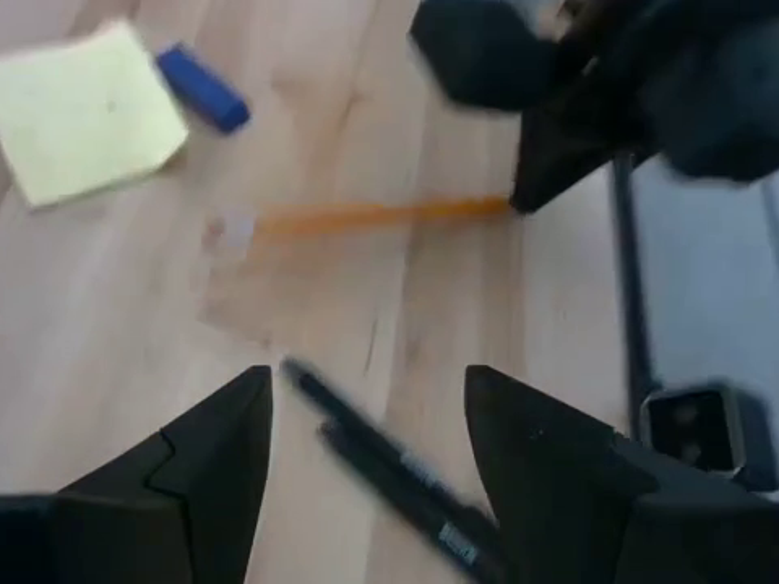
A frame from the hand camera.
**Robot, how far are your fingertips from the yellow note?**
about 197 mm

